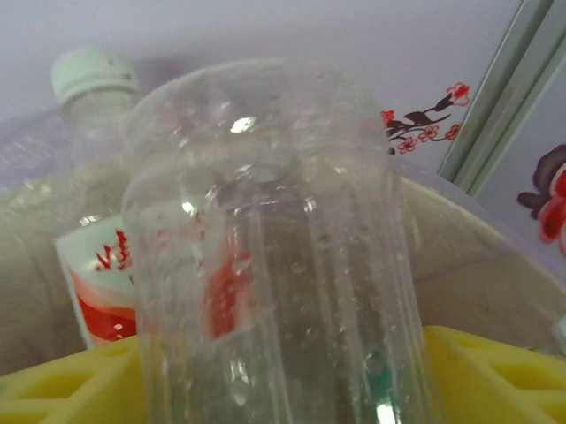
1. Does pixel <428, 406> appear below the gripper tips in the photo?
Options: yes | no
yes
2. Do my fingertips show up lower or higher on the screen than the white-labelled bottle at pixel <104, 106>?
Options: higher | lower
lower
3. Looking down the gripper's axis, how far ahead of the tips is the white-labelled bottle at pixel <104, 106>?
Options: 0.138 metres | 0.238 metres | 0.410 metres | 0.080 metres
0.080 metres
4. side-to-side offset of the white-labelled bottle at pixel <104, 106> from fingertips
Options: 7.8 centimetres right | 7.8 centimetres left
7.8 centimetres left
